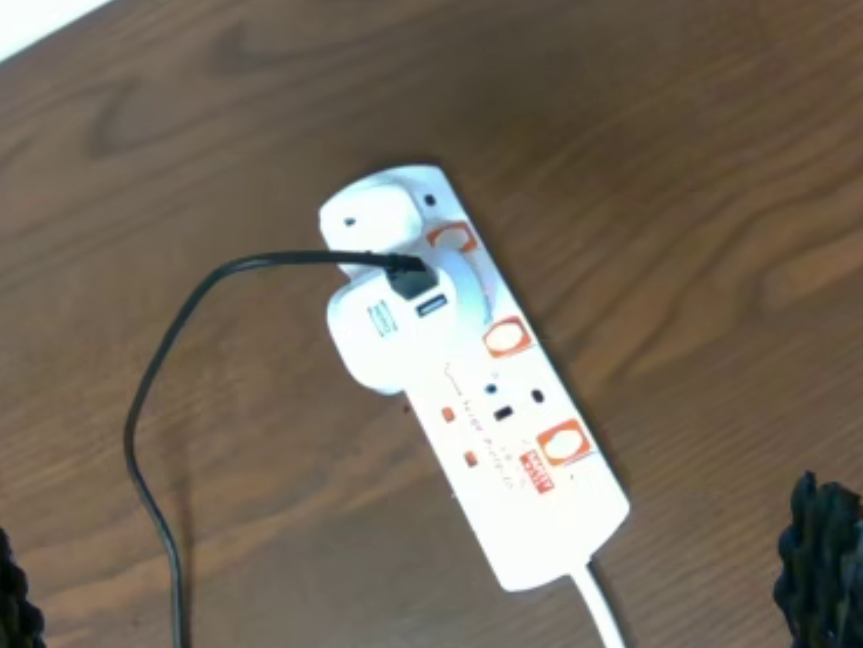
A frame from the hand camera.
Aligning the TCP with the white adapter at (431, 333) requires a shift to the right.
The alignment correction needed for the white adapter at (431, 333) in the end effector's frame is 2.0 cm right and 7.1 cm down.
